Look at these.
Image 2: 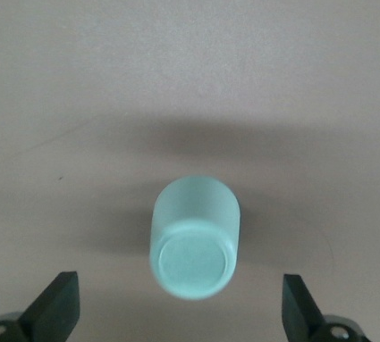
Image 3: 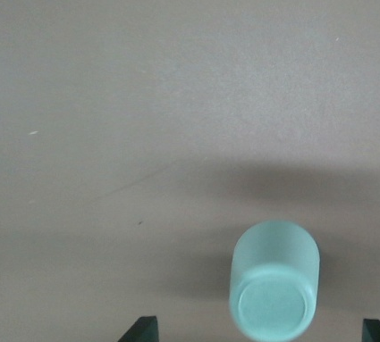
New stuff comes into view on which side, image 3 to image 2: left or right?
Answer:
Right
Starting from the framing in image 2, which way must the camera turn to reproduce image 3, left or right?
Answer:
Left
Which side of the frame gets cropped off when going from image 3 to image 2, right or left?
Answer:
Left
